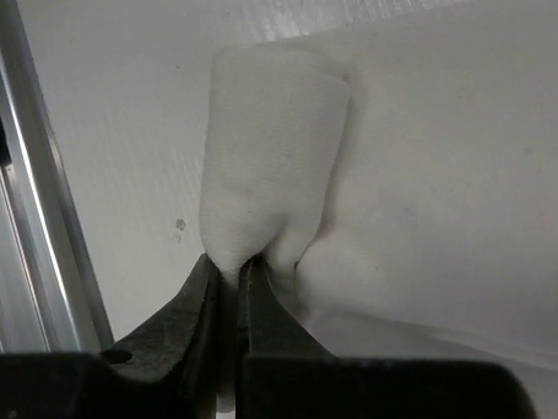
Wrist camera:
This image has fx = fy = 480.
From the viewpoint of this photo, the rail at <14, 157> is 0.197 meters away.
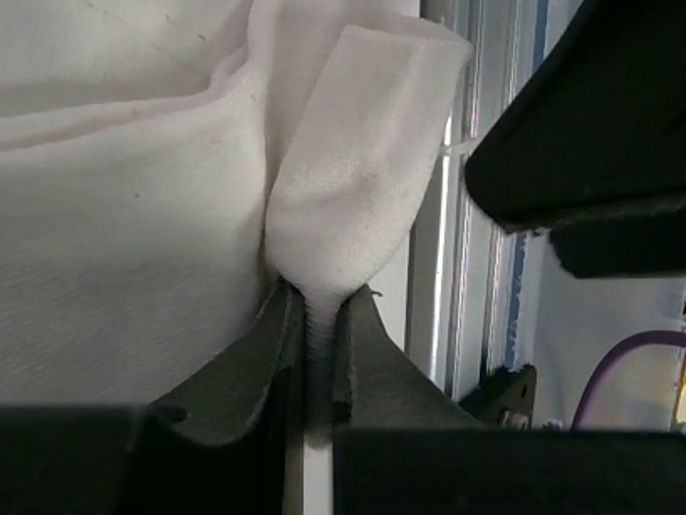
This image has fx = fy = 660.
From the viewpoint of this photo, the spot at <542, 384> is 0.345 meters away.
